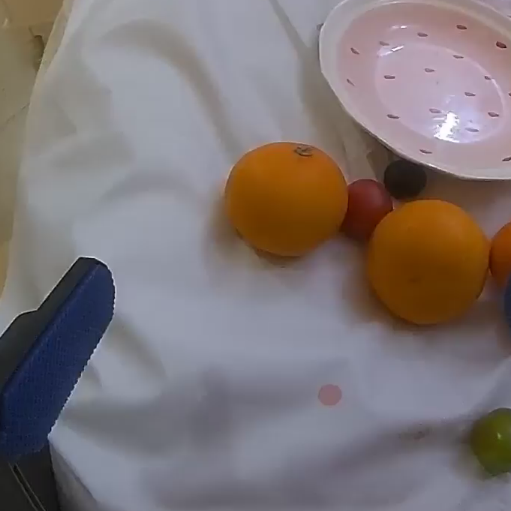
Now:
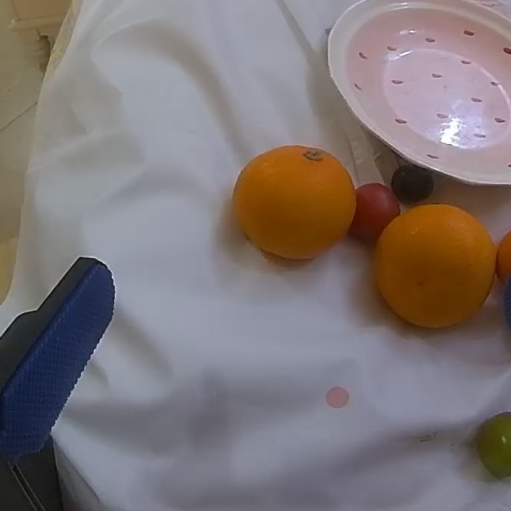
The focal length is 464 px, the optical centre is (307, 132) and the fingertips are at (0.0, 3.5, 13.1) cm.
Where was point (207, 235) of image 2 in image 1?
[198, 233]
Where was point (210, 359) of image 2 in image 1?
[204, 358]
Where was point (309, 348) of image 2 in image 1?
[301, 346]
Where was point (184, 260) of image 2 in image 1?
[175, 259]
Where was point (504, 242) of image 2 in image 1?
[498, 238]
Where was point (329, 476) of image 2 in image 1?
[324, 474]
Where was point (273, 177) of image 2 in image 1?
[263, 174]
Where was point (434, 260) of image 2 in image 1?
[427, 256]
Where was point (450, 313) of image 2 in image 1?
[443, 309]
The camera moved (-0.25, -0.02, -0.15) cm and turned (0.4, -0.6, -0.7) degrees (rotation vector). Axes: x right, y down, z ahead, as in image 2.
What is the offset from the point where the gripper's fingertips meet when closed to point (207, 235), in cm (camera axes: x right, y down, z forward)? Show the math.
In image 1: (198, 233)
Lens distortion: small
Corrected for the turn = (198, 233) rotated by (-0.4, 0.6, 0.7) degrees = (202, 235)
Disparity in x = 202 − 207 = -5 px, too small to triangulate
Estimated depth ≈ 23.3 cm
Right of the camera ≈ -5.2 cm
Down from the camera ≈ 5.3 cm
From the fingertips = (right, down, depth) − fingertips = (-5.2, 5.3, 23.3) − (0.0, 3.5, 13.1) = (-5.2, 1.8, 10.2) cm
Between the fingers? no
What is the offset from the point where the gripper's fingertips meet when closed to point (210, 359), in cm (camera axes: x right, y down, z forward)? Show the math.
In image 1: (204, 358)
Lens distortion: too large to triangulate
Estimated depth ≈ 18.2 cm
Right of the camera ≈ -4.3 cm
Down from the camera ≈ 9.9 cm
From the fingertips = (right, down, depth) − fingertips = (-4.3, 9.9, 18.2) − (0.0, 3.5, 13.1) = (-4.3, 6.4, 5.1) cm
Between the fingers? no
